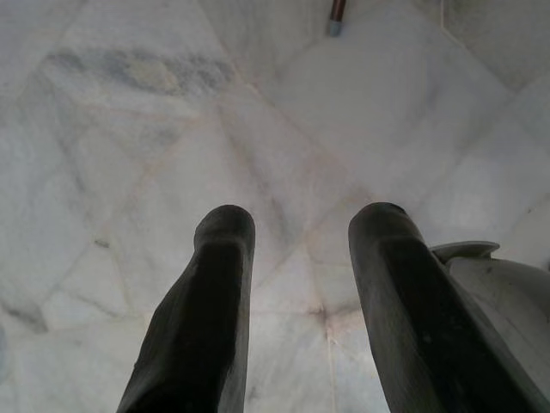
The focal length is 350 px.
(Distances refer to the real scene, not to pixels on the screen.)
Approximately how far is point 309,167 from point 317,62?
0.179 metres

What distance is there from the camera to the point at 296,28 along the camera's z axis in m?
0.604

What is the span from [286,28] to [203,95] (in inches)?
7.31

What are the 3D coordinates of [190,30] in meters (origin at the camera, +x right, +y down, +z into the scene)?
(-0.158, -0.314, 0.628)

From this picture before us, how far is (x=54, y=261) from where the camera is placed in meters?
0.689

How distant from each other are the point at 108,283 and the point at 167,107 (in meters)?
0.355

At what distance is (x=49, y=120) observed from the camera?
0.671 meters

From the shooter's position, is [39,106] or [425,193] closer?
[425,193]

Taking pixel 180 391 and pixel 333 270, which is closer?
pixel 180 391

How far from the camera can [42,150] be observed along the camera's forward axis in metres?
0.677

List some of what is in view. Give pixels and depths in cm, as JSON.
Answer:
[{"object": "pale marble floor tiles", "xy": [129, 129], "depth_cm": 65.0}]

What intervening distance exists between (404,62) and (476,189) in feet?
0.798

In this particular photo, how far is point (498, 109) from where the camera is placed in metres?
0.569

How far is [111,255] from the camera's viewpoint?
67.2 centimetres

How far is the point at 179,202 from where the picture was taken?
0.645 metres

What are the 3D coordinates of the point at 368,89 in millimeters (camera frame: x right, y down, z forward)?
(152, -194, 589)

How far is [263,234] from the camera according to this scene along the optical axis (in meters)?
0.626
